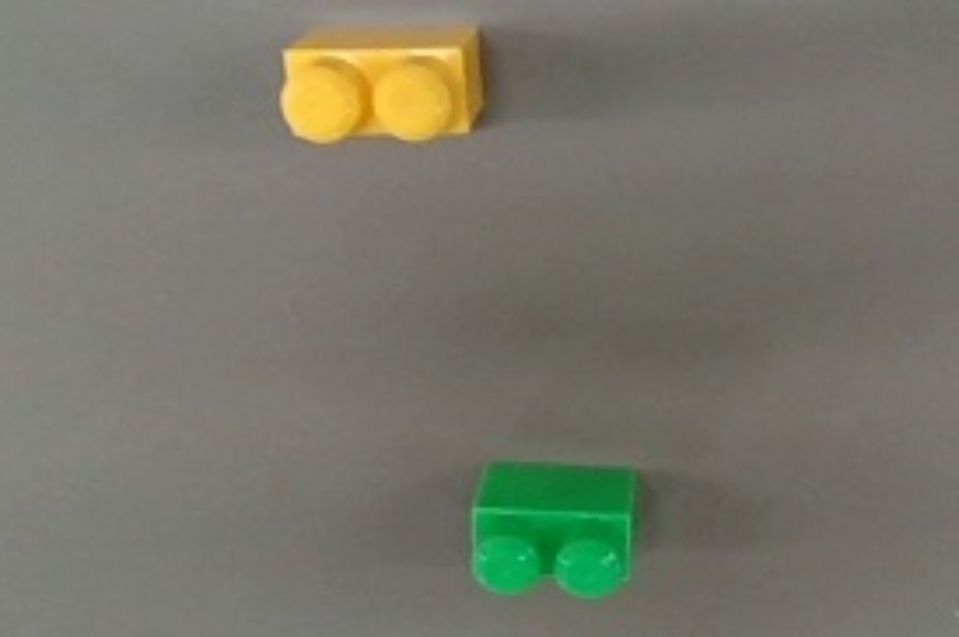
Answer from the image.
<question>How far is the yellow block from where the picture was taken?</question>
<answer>0.47 meters</answer>
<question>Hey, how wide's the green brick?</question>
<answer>0.06 meters</answer>
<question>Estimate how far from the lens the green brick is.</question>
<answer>0.53 meters</answer>
